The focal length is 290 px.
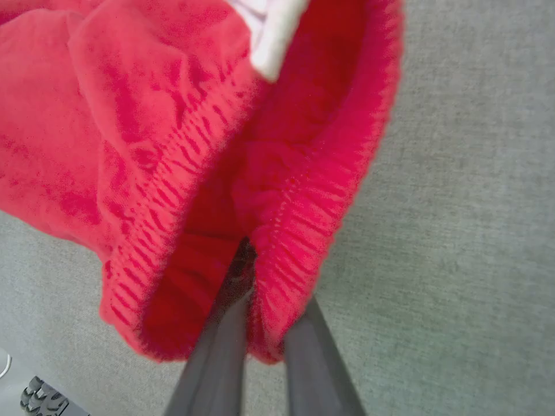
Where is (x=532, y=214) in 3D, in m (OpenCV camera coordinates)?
(0.090, 0.002, 0.101)

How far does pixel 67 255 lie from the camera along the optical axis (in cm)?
17.1

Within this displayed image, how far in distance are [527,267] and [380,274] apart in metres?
0.050

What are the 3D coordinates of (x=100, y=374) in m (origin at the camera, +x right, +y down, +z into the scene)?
(-0.108, 0.102, 0.166)

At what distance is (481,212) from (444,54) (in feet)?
0.215

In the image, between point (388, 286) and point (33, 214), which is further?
point (33, 214)

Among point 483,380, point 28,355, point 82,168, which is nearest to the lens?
point 483,380

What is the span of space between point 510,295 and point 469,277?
0.014m

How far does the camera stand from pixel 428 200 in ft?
0.365

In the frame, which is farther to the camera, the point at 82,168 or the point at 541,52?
the point at 82,168

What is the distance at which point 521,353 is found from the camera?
0.326 feet

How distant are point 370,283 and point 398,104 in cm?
7.3

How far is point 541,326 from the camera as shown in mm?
98

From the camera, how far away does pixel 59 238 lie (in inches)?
6.29

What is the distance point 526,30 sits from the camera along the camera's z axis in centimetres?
10.8

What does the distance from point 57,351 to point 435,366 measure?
0.219m

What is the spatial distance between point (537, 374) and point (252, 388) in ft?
0.362

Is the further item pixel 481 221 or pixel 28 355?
pixel 28 355

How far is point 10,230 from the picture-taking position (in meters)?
0.192

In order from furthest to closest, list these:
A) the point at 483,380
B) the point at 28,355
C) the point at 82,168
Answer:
the point at 28,355 → the point at 82,168 → the point at 483,380

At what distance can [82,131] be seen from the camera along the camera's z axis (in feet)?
0.501

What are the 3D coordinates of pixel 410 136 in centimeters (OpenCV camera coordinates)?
(5.3, -2.9, 11.5)

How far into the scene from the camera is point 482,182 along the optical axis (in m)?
0.107
